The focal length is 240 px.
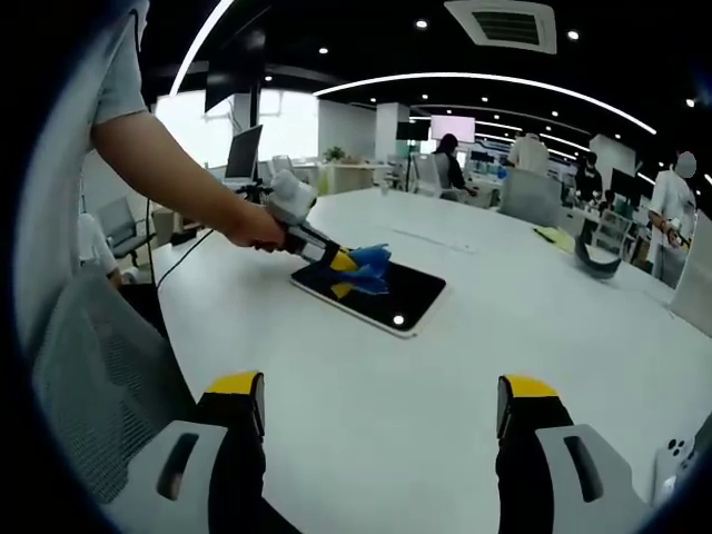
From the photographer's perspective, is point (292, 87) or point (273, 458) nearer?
point (273, 458)

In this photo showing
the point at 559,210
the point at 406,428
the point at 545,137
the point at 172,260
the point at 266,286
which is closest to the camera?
the point at 406,428

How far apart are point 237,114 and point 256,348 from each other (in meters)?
4.680

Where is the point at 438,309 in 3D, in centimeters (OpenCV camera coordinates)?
(9.9, 5.3, 32.4)

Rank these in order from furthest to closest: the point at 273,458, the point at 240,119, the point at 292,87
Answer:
1. the point at 292,87
2. the point at 240,119
3. the point at 273,458

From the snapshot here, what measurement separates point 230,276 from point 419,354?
35.5 centimetres

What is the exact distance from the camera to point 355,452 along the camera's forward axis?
150mm

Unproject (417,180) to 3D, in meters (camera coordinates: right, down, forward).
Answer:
(0.510, -0.989, 2.345)

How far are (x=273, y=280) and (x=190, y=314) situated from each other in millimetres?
155

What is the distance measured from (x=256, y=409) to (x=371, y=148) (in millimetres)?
7055

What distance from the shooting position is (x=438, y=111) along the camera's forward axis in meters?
5.351

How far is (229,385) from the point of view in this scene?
83 mm

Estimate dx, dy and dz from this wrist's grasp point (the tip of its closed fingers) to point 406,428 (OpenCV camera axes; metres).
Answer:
(0.020, 0.080, 0.043)

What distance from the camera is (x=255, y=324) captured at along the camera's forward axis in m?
0.281

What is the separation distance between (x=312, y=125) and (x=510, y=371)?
5.732 m

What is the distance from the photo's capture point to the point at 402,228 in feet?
2.116

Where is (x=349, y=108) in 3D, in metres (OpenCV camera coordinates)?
(-0.532, -4.332, 5.059)

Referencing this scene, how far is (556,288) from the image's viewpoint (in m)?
0.382

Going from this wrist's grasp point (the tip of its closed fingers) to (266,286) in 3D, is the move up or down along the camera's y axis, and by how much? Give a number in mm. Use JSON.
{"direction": "up", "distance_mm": 33}

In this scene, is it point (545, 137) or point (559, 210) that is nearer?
point (559, 210)

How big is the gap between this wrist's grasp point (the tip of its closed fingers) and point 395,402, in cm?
9.5

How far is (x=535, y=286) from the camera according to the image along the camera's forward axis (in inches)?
15.27

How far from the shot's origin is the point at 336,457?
0.144 metres

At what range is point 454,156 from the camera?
2.139m

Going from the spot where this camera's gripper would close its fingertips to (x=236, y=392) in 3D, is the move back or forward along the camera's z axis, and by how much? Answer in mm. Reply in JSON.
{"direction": "back", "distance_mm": 48}

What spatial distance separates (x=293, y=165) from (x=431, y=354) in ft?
15.106

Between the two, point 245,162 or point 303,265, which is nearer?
point 303,265
